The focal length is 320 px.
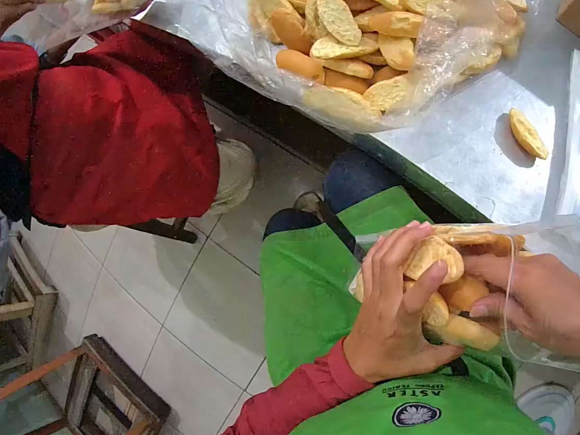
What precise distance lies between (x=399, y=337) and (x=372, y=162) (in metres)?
0.26

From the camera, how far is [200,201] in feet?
2.17

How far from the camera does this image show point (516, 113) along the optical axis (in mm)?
324

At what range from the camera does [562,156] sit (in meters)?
0.31

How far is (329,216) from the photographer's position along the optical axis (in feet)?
1.54

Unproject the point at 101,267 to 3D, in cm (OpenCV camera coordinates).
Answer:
(-85.0, 18.5, 123.9)

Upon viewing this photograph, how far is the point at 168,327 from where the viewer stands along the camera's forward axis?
114.2 cm

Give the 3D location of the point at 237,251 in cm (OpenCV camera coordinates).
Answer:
(-18.3, 11.4, 110.2)

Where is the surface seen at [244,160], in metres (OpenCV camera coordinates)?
(-0.097, -0.118, 0.660)

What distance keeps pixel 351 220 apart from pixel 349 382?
226mm

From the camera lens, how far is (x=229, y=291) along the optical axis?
111.0cm

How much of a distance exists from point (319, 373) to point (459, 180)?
270mm

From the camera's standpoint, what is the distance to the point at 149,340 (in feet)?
3.78

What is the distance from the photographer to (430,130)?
35.7 cm

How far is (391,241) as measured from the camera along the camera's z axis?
0.26 meters

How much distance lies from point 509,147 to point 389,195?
176 millimetres
